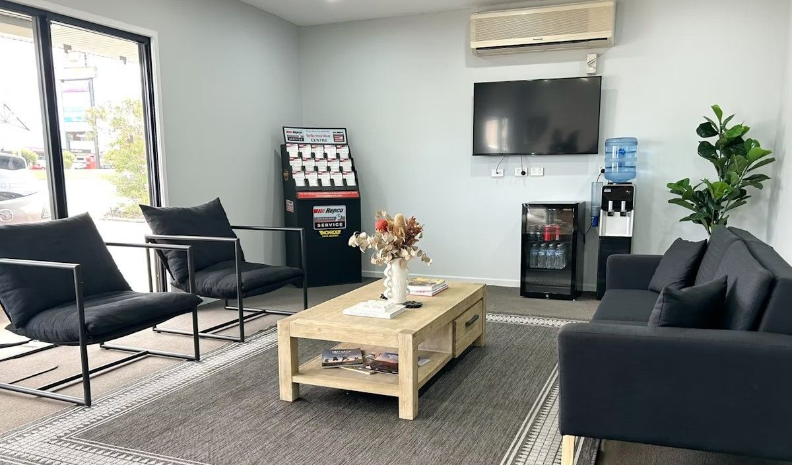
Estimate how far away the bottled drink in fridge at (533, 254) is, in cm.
526.2
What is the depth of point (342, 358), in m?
3.016
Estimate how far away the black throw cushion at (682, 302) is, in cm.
203.7
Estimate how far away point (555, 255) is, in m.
5.203
